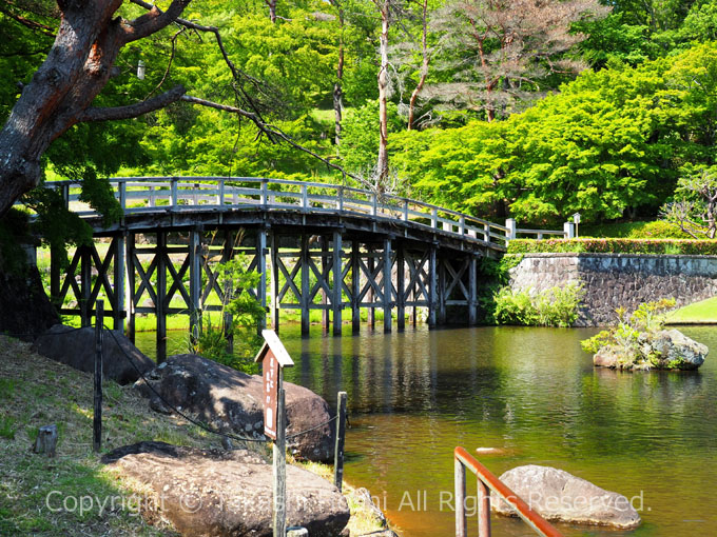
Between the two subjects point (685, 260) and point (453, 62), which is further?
point (453, 62)

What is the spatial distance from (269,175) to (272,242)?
9.33m

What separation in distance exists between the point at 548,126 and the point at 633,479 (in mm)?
29239

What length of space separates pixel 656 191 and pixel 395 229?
18788 millimetres

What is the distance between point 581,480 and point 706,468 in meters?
2.50

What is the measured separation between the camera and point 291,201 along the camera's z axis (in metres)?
38.6

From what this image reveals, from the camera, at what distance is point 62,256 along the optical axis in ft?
48.3

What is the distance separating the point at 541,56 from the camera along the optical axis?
4100cm

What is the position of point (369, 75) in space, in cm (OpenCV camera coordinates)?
(70, -1226, 5097)

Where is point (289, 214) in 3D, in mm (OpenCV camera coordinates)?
(-2127, -1673, 24781)

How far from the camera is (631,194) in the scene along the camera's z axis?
3678 cm

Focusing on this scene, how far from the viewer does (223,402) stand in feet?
33.0

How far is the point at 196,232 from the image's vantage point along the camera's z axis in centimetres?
2184

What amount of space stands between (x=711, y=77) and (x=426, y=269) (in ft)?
55.3

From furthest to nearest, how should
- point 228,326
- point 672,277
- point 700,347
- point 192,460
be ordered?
point 672,277 > point 700,347 > point 228,326 > point 192,460

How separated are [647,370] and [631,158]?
21.1 metres

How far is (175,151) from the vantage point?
114 feet

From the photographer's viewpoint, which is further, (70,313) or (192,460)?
(70,313)

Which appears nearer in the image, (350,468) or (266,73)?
(350,468)

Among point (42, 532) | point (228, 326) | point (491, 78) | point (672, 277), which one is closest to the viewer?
point (42, 532)

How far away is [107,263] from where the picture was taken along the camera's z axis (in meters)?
21.1

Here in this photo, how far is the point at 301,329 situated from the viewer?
2798 centimetres

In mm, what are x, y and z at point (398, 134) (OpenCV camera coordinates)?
(1963, -6674, 39938)
